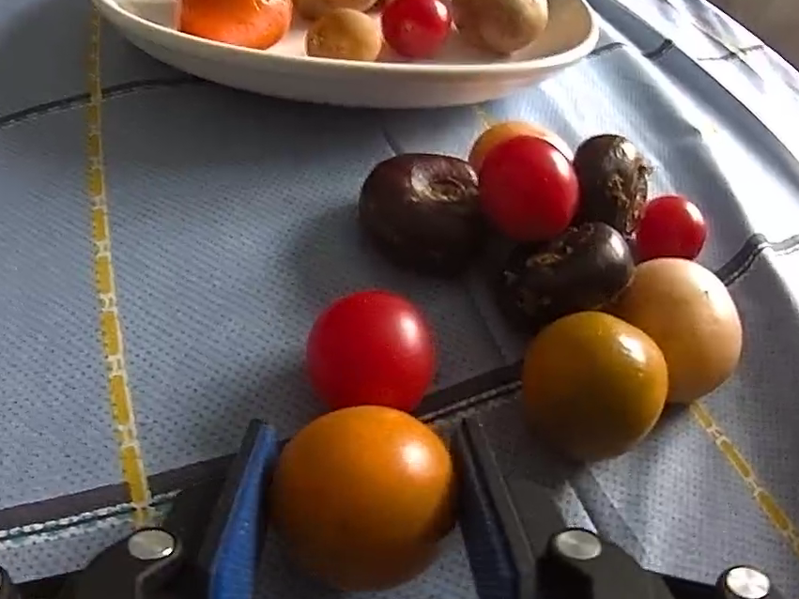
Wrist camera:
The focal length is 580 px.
For a two-finger grasp, how wide is the orange fruit at (361, 487)?
A: 3 cm
B: 6 cm
A
How far back from the lens is the orange fruit at (361, 487)?
A: 4 cm
B: 9 cm
B
